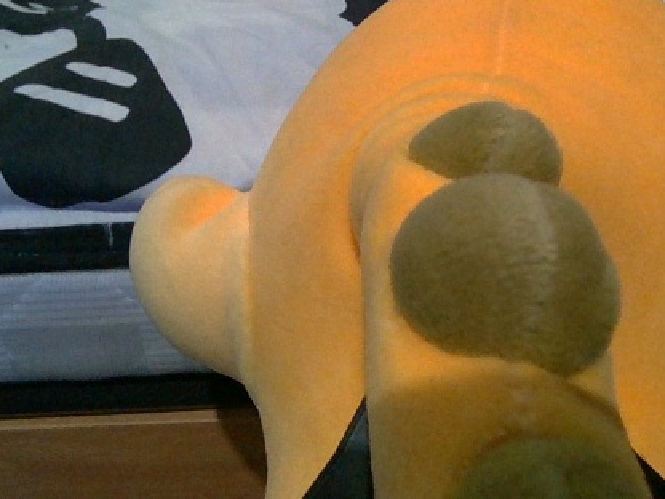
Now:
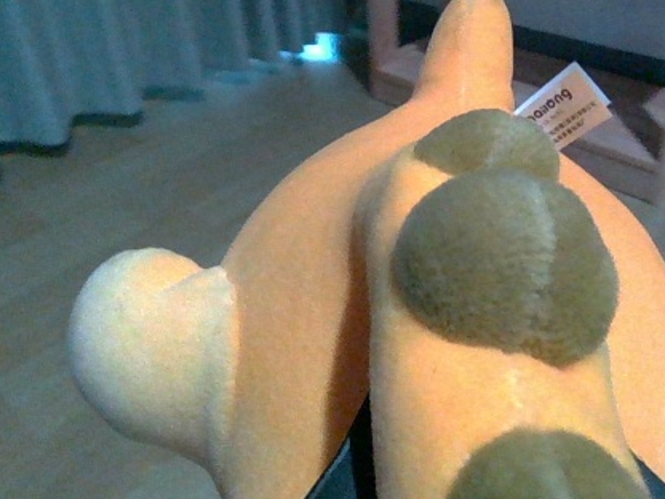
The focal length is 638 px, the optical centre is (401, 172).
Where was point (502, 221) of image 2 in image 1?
moved
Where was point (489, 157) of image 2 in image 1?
moved
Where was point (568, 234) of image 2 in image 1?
on the gripper
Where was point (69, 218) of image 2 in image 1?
hidden
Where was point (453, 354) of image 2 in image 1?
moved
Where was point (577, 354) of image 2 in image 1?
on the gripper
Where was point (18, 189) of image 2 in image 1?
hidden
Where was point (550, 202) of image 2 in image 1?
on the gripper
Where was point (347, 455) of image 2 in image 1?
on the gripper
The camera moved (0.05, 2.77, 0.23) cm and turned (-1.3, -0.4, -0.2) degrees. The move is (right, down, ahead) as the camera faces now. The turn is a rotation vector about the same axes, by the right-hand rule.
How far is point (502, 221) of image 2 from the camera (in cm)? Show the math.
In image 1: it moved, so can't triangulate
Estimated depth ≈ 6.6 cm
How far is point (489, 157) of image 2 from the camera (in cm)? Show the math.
In image 1: it moved, so can't triangulate
Estimated depth ≈ 8.3 cm
